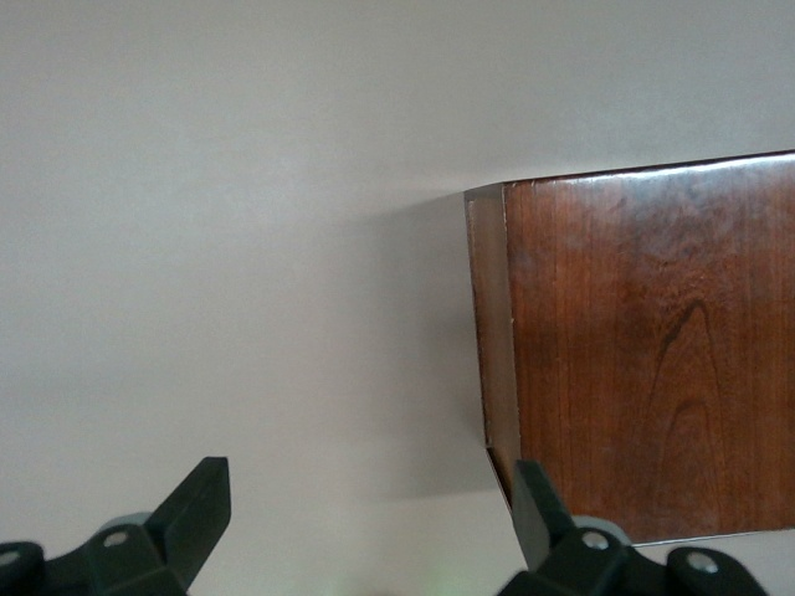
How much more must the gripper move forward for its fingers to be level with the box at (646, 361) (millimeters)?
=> 247 millimeters
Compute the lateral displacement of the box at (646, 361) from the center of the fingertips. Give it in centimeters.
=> 22.0 centimeters right
